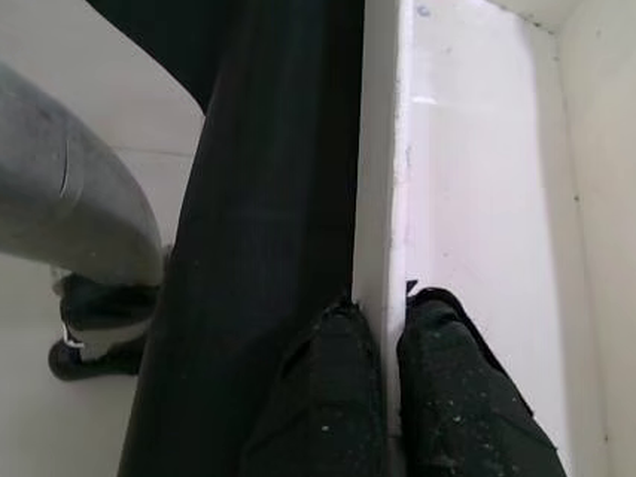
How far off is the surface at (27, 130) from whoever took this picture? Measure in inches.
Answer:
Around 12.2 inches.
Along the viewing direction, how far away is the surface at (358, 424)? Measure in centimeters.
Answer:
It's about 6.6 centimeters away.
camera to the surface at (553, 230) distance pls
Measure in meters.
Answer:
Maybe 0.191 meters.
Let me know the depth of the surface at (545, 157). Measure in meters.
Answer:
It's about 0.203 meters away.
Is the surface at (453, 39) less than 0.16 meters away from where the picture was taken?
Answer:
No
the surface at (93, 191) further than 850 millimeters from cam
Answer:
No
